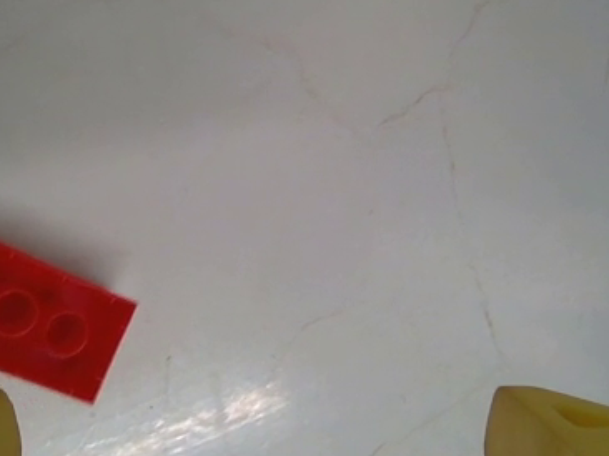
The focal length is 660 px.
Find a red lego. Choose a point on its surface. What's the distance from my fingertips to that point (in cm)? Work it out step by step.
Where the fingertips would meet: at (251, 422), depth: about 9.4 cm
Red lego: at (27, 320), depth: about 18.0 cm
Ahead = object depth - fingertip depth = 18.0 - 9.4 = 8.6 cm
Right of the fingertips: about -6.0 cm
Down from the fingertips: about 0.4 cm
Total distance = sqrt(ahead^2 + right^2 + down^2) = sqrt(8.6^2 + (-6.0)^2 + 0.4^2) = 10.5 cm
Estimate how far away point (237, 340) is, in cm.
23.7
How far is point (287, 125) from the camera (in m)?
0.25
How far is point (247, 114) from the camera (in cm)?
24.1
